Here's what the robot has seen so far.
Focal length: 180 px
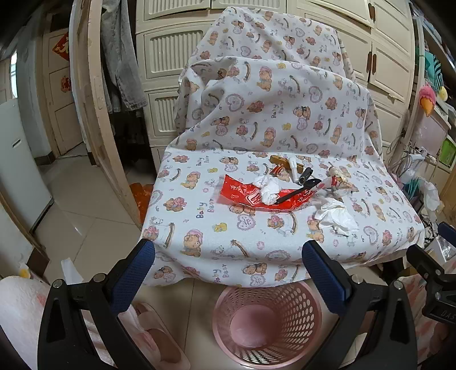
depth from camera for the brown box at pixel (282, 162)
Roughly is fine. The camera is 327 mm from the brown box at pixel (282, 162).
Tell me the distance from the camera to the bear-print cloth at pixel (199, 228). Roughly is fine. The depth is 217 mm.
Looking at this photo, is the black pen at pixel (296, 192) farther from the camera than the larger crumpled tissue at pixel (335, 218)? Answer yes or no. Yes.
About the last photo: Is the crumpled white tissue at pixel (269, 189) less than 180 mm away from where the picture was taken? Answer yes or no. No.
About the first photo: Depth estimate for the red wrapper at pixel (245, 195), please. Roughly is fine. Close to 251 mm.
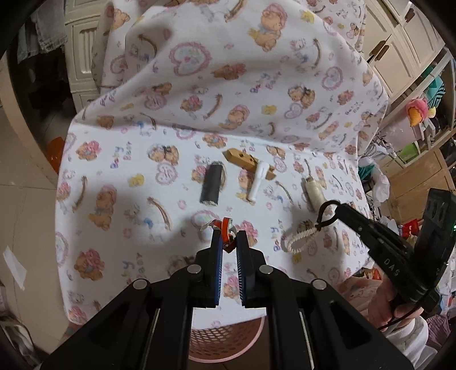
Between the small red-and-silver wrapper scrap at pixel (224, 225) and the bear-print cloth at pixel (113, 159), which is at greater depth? Looks like the bear-print cloth.
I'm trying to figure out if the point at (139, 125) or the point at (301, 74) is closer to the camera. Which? The closer one is the point at (301, 74).
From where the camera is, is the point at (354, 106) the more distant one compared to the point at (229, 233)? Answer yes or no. Yes.
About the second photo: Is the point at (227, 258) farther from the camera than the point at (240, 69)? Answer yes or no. Yes.
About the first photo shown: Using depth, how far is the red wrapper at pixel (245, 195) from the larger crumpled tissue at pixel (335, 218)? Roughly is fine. It comes to 141 mm.
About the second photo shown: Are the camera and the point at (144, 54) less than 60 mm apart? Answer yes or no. No.
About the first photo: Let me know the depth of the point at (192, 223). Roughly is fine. It's about 223 mm away.
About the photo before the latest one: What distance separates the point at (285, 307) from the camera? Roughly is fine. It's about 399 mm away.
